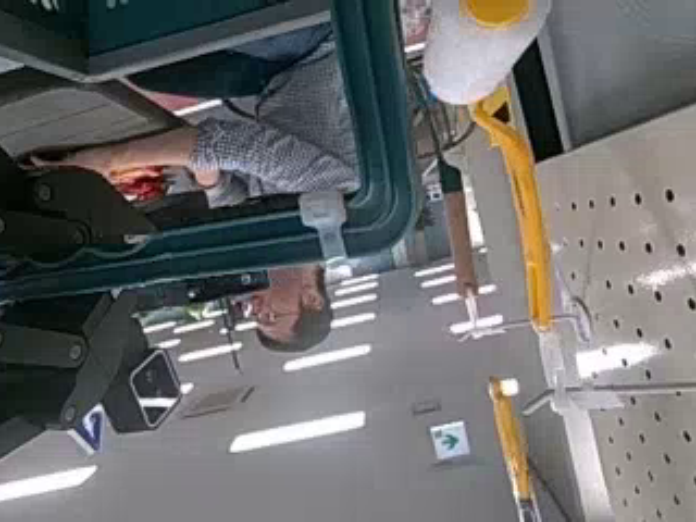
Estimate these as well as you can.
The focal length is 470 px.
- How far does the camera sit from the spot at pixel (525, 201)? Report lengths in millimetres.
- 211 mm
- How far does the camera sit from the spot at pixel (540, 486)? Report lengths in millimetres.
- 2830 mm
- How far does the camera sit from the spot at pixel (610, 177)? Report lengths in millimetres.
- 294 mm
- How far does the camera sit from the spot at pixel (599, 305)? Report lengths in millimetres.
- 353 mm
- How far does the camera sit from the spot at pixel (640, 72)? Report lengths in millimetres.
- 290 mm
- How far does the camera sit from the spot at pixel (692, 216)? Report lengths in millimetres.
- 228 mm
